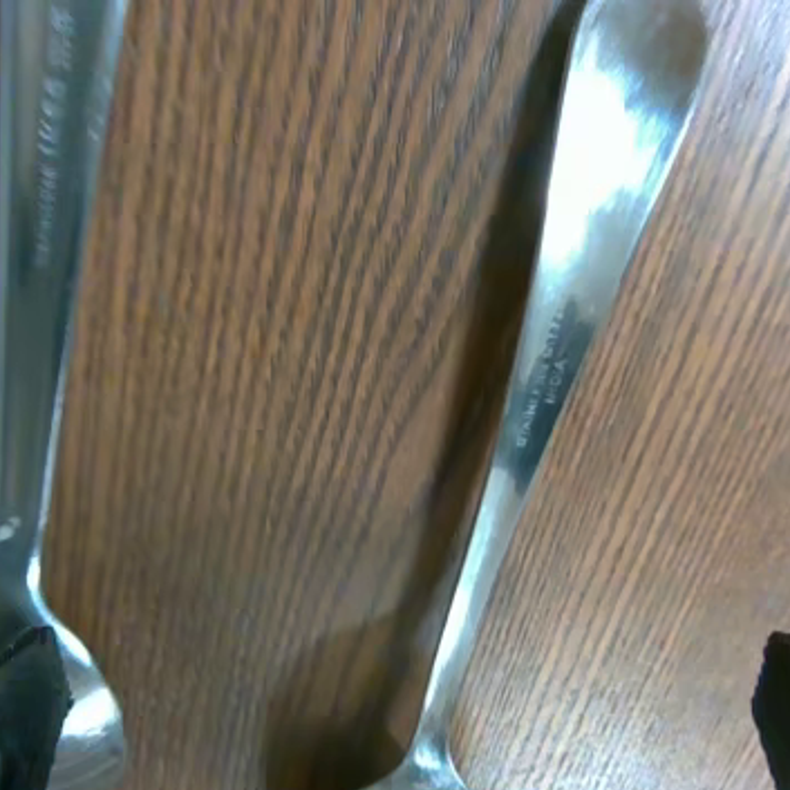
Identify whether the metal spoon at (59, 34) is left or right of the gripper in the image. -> Left.
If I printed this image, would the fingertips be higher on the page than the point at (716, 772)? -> Yes.
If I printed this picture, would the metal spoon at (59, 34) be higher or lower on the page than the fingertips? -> Higher.
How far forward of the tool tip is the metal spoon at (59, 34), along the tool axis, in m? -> 0.032 m.
